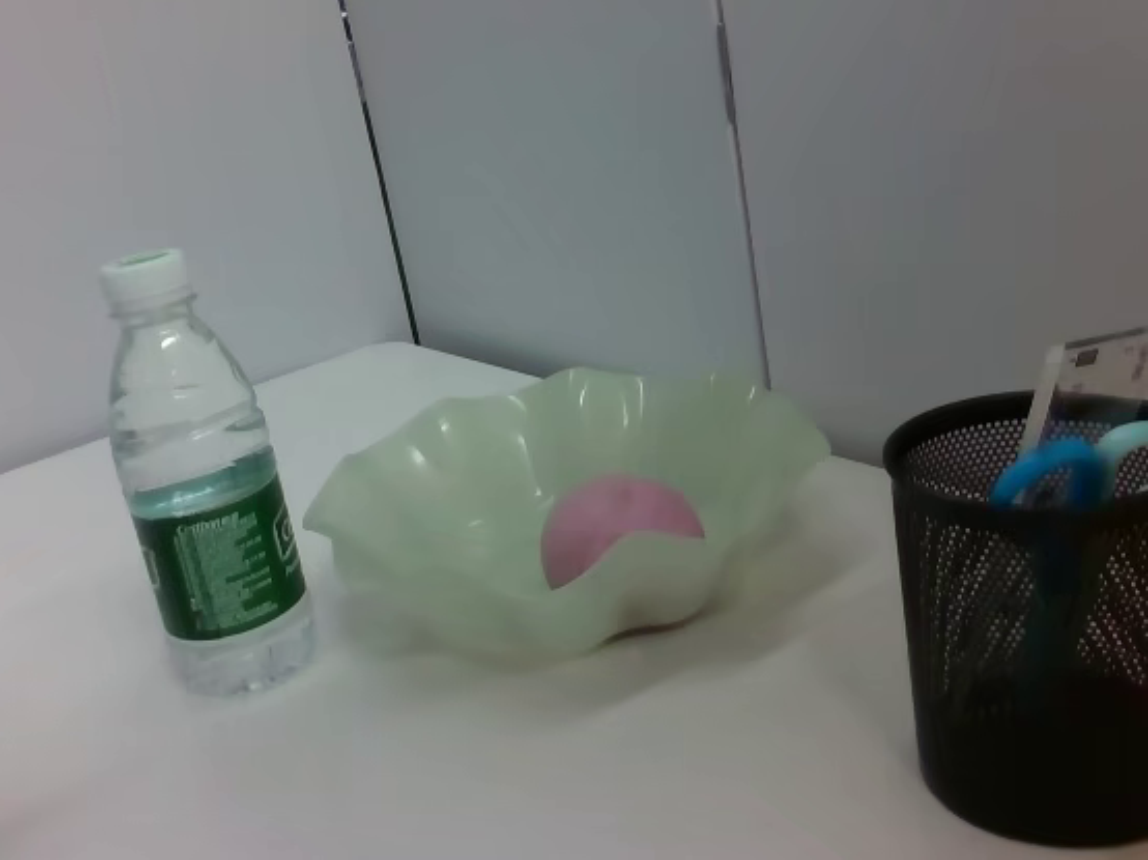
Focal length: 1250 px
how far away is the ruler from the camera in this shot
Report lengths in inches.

12 inches

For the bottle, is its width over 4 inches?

No

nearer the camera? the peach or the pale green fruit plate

The peach

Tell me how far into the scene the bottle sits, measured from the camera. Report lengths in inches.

19 inches

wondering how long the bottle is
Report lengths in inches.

7 inches

